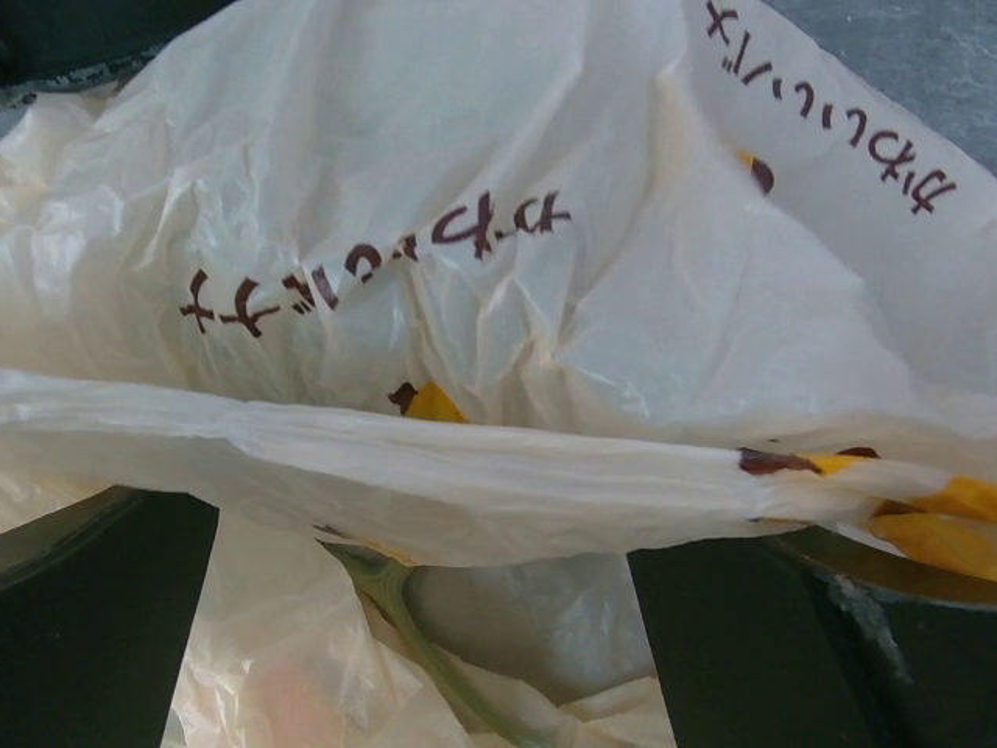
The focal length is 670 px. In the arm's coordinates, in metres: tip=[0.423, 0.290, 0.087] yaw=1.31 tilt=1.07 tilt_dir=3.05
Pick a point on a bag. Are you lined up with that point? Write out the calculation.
Bag: at (408, 209)
Going straight down, the gripper lands at: (416, 453)
Error right in the image ≈ 0.014 m
Error up in the image ≈ 0.037 m
Image right, in the arm's axes = (cos(yaw), sin(yaw)) = (cos(1.31), sin(1.31)) = (0.258, 0.966)
Image up, in the arm's axes = (-sin(yaw), cos(yaw)) = (-0.966, 0.258)
Move = error right × image right + error up × image up = 0.014 × (0.258, 0.966) + 0.037 × (-0.966, 0.258) = (-0.032, 0.023) m
New position = tip + move = (0.423, 0.290) + (-0.032, 0.023) = (0.391, 0.313) m
Distance to move = √((-0.032)² + 0.023²) = 0.039 m
Lined up (within 0.02 m)? 0.039 ≥ 0.02, so no
